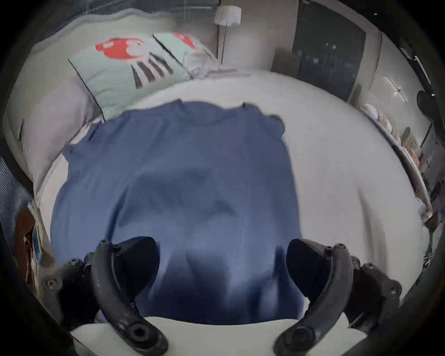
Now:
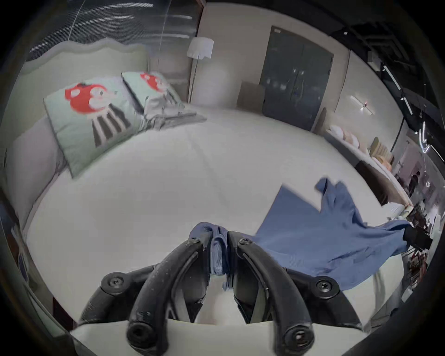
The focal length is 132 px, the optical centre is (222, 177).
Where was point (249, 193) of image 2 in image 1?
[318, 134]
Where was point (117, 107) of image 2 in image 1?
[158, 55]
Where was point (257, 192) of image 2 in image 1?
[324, 135]
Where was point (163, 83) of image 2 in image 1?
[198, 43]
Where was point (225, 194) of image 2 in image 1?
[297, 130]
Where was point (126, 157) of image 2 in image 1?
[173, 97]
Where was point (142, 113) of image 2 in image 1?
[181, 66]
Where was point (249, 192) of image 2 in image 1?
[317, 133]
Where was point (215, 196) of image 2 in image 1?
[288, 130]
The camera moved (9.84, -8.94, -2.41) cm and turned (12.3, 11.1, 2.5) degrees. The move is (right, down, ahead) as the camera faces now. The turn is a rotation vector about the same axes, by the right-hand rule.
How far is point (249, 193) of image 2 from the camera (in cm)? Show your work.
In image 1: (318, 134)
Lens distortion: too large to triangulate
Depth by eye ≈ 32.2 cm
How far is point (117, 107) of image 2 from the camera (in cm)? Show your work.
In image 1: (158, 55)
Lens distortion: too large to triangulate
Depth by eye ≈ 36.9 cm
